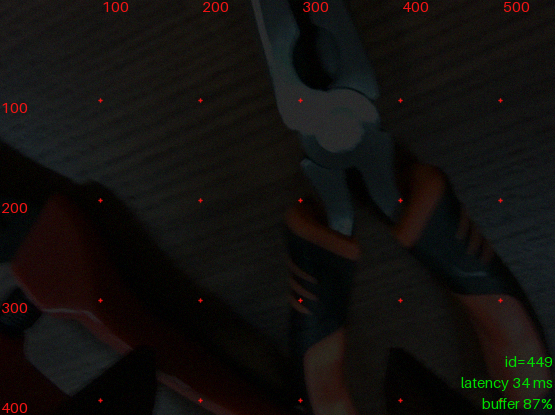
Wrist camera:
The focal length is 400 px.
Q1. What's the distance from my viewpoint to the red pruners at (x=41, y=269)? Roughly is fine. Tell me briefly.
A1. Close to 0.10 m.

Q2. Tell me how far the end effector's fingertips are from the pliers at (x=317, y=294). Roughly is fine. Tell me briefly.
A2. roughly 0.02 m

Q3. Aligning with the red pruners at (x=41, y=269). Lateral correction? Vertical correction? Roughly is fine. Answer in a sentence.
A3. Shift it 0.06 m to the left and 0.02 m up.

